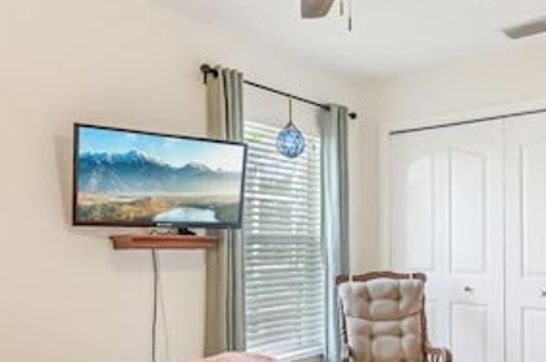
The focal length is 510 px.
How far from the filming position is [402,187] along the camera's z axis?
3.93m

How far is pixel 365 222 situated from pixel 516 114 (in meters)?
1.48

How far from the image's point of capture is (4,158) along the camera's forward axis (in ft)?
8.61

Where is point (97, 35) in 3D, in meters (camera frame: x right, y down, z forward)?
(-0.81, -0.69, 2.95)

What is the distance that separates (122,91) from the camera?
9.83 ft

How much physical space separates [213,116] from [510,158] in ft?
6.34

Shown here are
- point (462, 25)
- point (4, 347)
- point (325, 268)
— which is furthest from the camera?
point (325, 268)

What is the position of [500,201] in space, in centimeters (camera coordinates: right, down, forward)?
(157, 13, 328)

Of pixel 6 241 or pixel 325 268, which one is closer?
pixel 6 241

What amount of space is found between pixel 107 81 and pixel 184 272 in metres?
1.07

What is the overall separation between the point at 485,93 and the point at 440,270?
1.32 meters

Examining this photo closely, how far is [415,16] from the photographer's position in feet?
9.79

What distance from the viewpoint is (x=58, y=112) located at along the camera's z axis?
280cm

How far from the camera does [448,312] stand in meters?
3.49

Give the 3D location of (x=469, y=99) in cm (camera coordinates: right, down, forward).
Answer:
(142, -59, 356)

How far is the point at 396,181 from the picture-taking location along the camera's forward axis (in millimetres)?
3973

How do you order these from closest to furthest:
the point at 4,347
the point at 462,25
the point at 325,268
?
1. the point at 4,347
2. the point at 462,25
3. the point at 325,268

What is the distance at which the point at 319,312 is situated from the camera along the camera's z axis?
371cm

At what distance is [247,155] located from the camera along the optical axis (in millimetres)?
3443

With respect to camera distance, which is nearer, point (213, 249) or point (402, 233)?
point (213, 249)

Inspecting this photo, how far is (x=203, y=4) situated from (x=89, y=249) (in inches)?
56.6

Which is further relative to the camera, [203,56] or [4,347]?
[203,56]

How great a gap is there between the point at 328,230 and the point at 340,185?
0.35m
